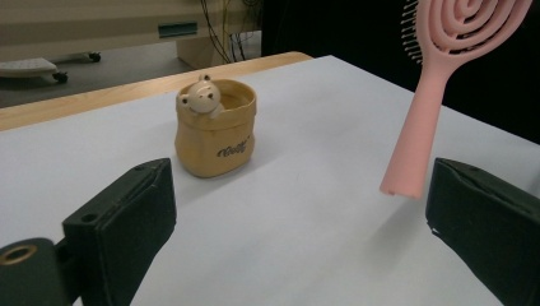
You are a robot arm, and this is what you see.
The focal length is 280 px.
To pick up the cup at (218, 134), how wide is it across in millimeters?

73mm

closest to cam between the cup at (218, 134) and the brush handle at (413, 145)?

The brush handle

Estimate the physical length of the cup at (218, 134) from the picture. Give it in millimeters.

103mm

